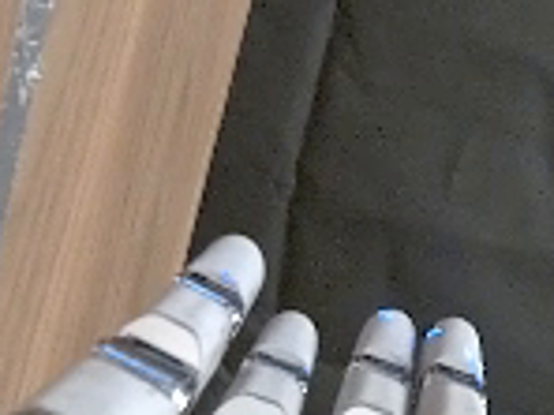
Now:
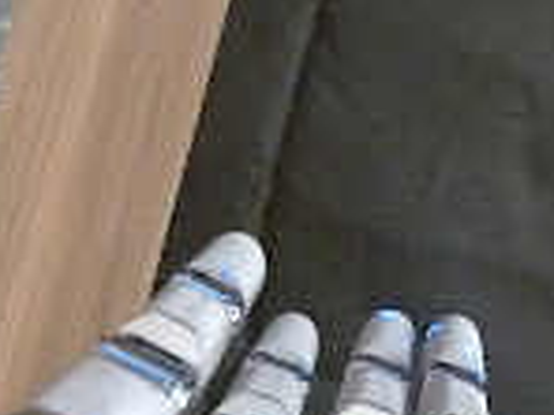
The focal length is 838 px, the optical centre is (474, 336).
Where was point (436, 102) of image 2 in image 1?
[456, 93]
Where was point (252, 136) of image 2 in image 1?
[276, 131]
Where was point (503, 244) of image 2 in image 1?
[525, 232]
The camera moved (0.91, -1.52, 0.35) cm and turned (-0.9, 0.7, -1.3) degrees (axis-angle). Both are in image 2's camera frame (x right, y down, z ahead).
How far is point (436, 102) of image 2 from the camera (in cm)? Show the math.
In image 1: (456, 93)
Lens distortion: small, but non-square pixels can throw off triangulation
Depth by eye ~ 50.1 cm
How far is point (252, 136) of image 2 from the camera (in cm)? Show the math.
In image 1: (276, 131)
Lens distortion: small, but non-square pixels can throw off triangulation
Depth by eye ~ 49.4 cm
